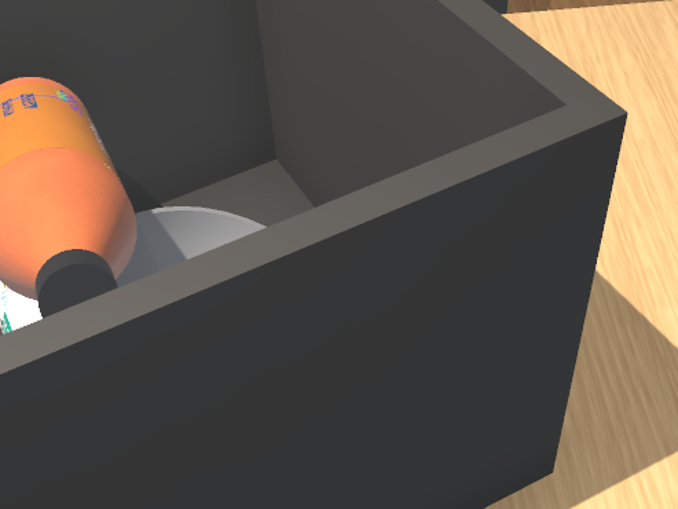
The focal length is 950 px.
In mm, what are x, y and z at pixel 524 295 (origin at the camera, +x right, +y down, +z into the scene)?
(68, 15, 354)

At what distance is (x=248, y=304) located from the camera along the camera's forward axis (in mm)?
282

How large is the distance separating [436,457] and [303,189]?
0.259 meters

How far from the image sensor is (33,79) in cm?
50.0

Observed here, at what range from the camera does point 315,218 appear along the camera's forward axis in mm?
287

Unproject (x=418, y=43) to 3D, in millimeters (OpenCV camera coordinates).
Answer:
(33, -87, 395)

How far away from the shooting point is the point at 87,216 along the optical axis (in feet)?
1.225

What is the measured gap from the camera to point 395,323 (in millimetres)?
325

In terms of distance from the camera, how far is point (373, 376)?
339 millimetres

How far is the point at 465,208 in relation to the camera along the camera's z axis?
0.997 feet

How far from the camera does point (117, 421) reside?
28.7cm

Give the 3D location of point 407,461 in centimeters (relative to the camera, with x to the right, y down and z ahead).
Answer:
(2.8, 8.6, 39.2)

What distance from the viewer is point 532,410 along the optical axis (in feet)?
1.368

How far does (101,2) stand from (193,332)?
0.296 meters

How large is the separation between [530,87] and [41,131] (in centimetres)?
21.8
